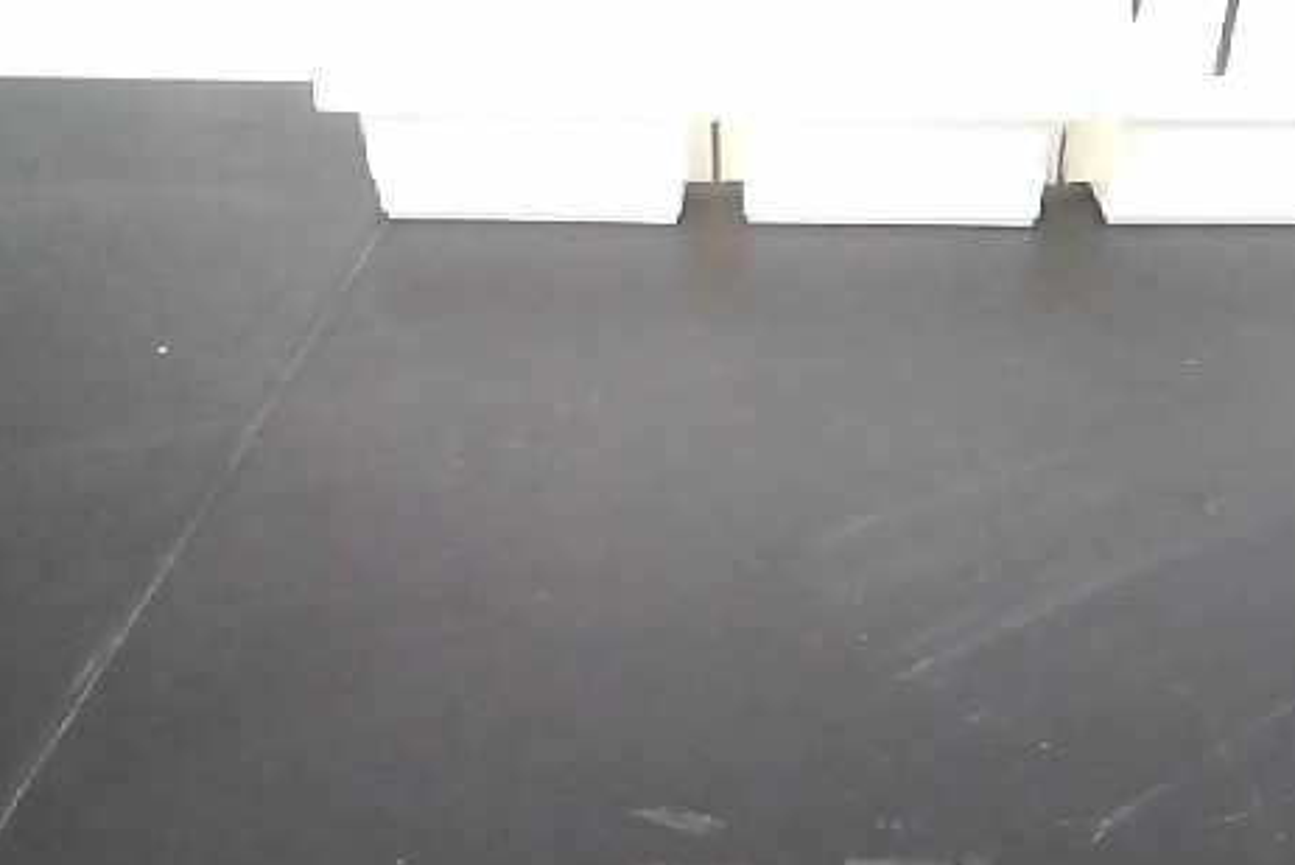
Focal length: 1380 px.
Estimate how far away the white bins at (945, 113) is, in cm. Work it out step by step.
Actual size ≈ 14.7 cm
Edges: (725, 113), (1086, 113)
Apparent size = 1086 − 725 = 361 px
Depth = focal length × actual size / apparent size = 1380 × 14.7 / 361 = 56.2 cm
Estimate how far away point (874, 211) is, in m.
0.609
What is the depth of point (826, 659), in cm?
36.2
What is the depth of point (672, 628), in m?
0.371
